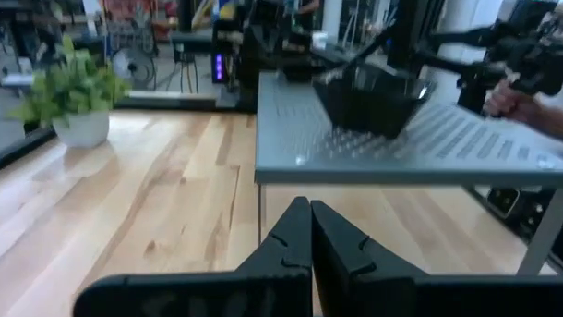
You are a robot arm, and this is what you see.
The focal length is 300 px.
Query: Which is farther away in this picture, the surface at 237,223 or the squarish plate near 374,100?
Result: surface at 237,223
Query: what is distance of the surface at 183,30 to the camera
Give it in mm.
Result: 1182
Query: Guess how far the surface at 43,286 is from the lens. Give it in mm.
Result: 335
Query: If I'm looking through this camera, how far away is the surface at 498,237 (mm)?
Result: 394
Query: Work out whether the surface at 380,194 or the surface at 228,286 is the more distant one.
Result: surface at 380,194
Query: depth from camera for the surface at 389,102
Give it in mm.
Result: 233
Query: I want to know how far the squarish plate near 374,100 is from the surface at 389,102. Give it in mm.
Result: 11
